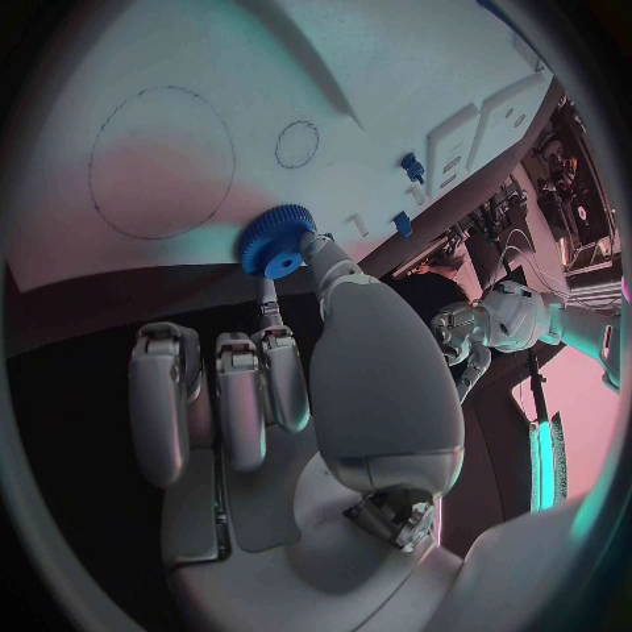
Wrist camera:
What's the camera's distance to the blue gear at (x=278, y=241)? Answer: Around 11.8 centimeters.
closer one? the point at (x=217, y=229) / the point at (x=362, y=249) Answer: The point at (x=217, y=229).
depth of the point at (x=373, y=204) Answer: Around 15.9 centimeters.
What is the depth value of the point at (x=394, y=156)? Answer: Around 10.4 centimeters.
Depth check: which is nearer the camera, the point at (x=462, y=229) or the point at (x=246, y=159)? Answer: The point at (x=246, y=159).
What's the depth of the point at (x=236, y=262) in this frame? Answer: Around 13.5 centimeters.
